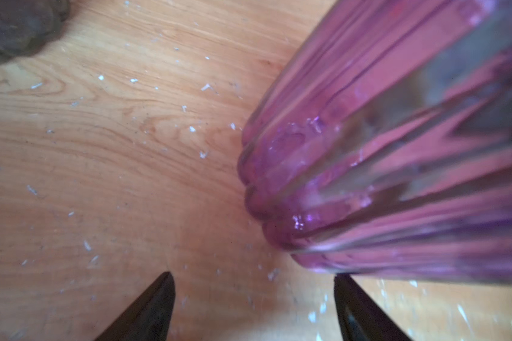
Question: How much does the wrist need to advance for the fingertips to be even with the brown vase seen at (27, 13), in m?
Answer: 0.075

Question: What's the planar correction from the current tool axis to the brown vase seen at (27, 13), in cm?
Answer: left by 12.3 and up by 10.8

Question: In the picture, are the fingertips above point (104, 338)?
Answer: yes

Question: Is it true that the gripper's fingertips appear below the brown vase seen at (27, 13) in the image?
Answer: yes

